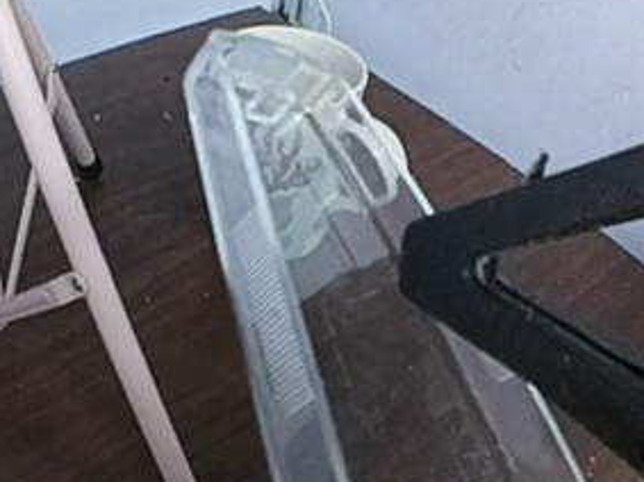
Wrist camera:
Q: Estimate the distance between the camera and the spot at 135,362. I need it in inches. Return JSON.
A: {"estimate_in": 12.3}
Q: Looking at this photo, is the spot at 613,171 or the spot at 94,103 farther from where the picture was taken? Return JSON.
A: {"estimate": "spot at 94,103"}
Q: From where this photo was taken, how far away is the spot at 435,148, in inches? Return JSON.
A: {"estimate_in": 26.2}
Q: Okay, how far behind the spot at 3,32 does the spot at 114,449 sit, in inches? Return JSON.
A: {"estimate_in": 5.3}
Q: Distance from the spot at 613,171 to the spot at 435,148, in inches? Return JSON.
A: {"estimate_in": 21.8}
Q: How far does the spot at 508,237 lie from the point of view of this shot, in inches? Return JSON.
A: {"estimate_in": 5.2}
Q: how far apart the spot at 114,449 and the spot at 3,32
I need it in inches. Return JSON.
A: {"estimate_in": 9.2}
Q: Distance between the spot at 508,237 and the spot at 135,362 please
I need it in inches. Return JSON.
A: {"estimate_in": 8.6}
